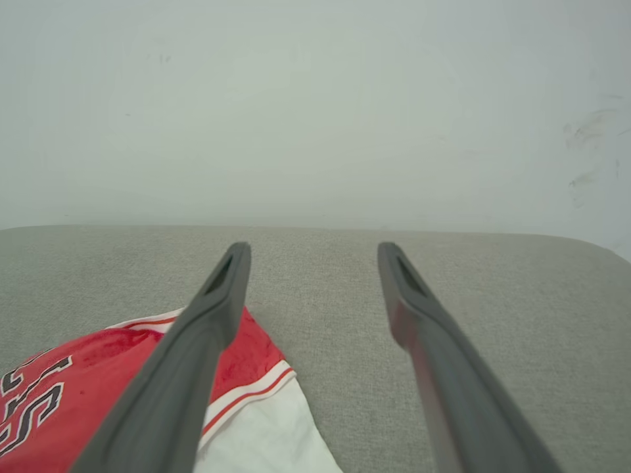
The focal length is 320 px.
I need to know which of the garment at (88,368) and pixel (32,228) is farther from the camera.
Pixel (32,228).

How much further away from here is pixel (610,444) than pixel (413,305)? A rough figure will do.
5 inches.

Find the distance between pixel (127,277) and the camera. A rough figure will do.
16 inches.

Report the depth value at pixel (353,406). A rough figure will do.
10 inches.

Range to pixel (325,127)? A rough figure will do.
23 inches.

